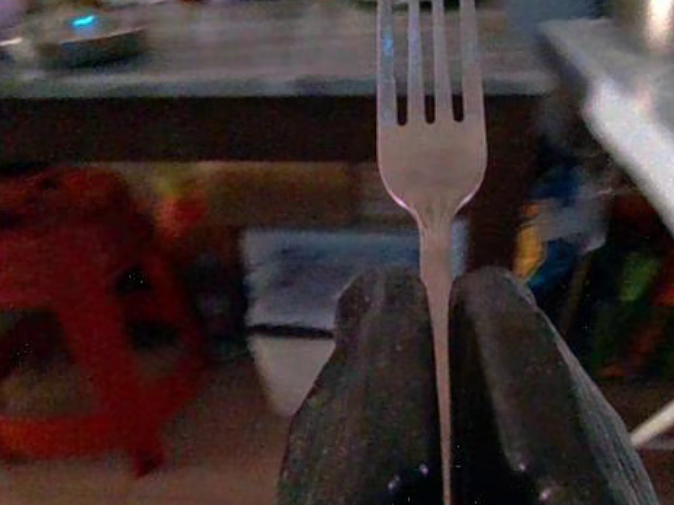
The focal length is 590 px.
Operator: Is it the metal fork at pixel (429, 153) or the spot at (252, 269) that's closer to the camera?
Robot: the metal fork at pixel (429, 153)
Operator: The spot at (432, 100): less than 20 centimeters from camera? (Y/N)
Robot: Y
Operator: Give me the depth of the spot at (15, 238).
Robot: 89.8 centimeters
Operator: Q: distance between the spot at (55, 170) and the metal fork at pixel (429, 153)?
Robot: 108.5 centimeters
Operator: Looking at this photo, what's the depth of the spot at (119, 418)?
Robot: 102.1 centimeters
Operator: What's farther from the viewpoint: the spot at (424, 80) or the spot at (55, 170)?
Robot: the spot at (55, 170)
